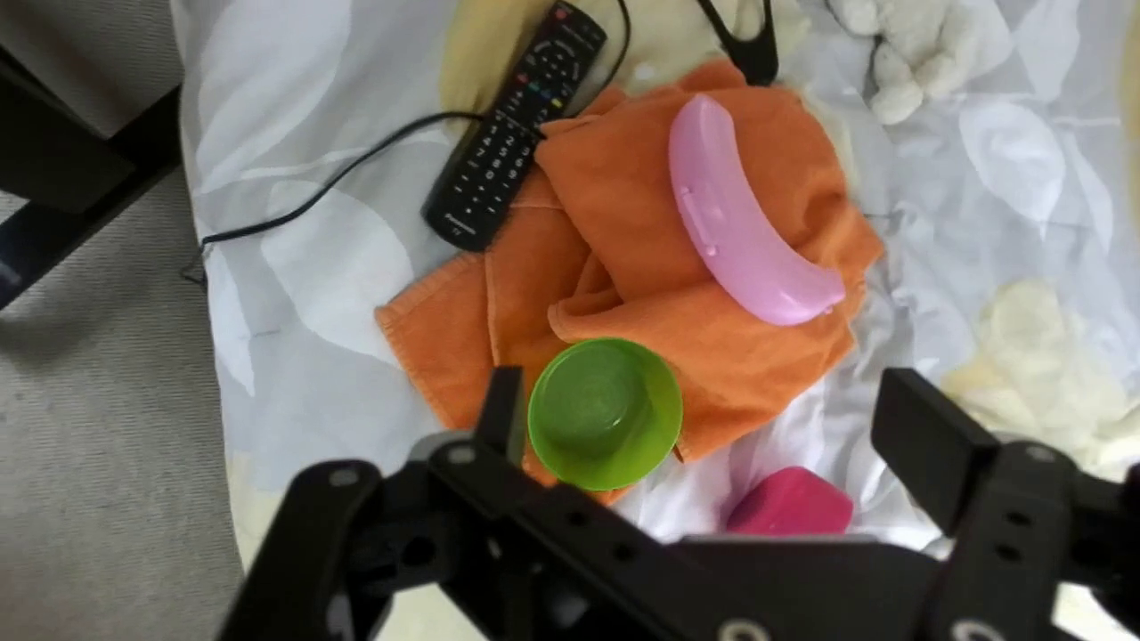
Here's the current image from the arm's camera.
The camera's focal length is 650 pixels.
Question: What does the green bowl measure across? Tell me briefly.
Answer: Width-wise, the green bowl comes in at 4.9in.

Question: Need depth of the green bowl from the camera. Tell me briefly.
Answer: The green bowl has a depth from the camera of 21.3in.

